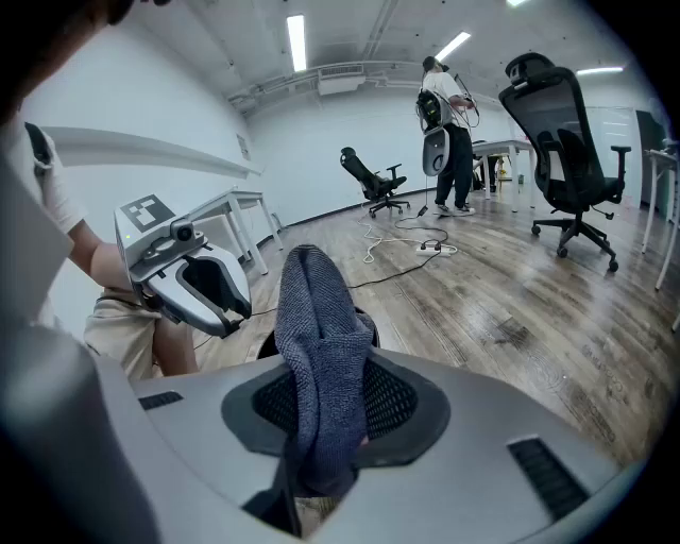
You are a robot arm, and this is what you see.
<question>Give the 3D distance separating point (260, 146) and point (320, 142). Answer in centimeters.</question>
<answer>The distance separating point (260, 146) and point (320, 142) is roughly 131.6 centimeters.</answer>
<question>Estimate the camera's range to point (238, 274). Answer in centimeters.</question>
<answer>The estimated depth of point (238, 274) from the camera is 16.6 centimeters.</answer>
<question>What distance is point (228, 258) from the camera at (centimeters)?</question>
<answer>The estimated depth of point (228, 258) from the camera is 17.9 centimeters.</answer>
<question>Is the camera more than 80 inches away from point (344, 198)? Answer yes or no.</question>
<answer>yes</answer>
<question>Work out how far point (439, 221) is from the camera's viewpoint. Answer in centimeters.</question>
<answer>Measured from the camera, point (439, 221) is 143.2 centimeters away.</answer>
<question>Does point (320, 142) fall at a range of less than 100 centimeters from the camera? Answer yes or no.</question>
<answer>no</answer>
